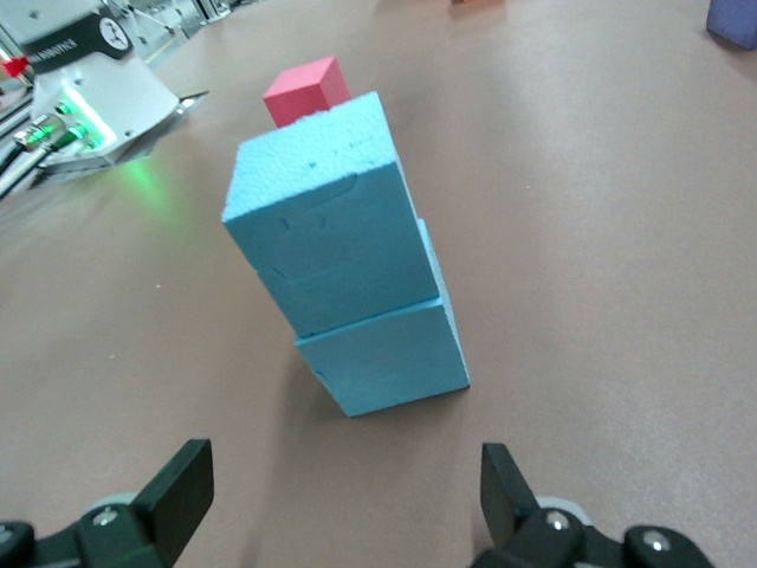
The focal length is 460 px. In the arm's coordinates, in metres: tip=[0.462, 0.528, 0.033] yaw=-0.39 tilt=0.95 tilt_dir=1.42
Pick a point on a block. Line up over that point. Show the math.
Block: pixel (305, 89)
Spot straight below the gripper: (387, 495)
Offset right in the picture: about -0.049 m
Offset up in the picture: about 0.341 m
Picture right, in the arm's axes = (cos(yaw), sin(yaw)) = (cos(-0.39), sin(-0.39)) = (0.925, -0.380)
Picture up, in the arm's axes = (-sin(yaw), cos(yaw)) = (0.380, 0.925)
Move = offset right * picture right + offset up * picture up = -0.049 * (0.925, -0.380) + 0.341 * (0.380, 0.925) = (0.084, 0.334) m
Target = tip + move = (0.462, 0.528) + (0.084, 0.334) = (0.546, 0.862) m
Length of the move = sqrt(0.084^2 + 0.334^2) = 0.344 m
Lined up to begin with (within 0.02 m)? 0.344 >= 0.02, so no
